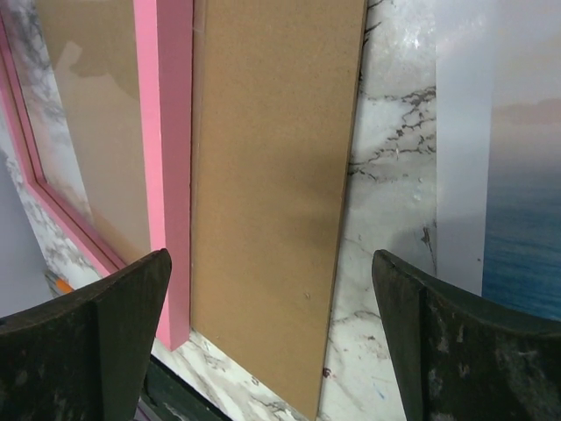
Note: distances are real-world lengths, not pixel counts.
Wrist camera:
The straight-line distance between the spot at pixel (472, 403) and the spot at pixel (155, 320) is 11 centimeters.
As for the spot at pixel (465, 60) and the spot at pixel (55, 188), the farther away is the spot at pixel (55, 188).
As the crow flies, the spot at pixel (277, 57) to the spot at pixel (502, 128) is 9 centimeters.
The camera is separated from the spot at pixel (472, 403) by 7 centimeters.
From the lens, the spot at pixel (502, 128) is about 11 centimeters away.
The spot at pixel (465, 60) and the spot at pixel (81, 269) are 55 centimeters apart.
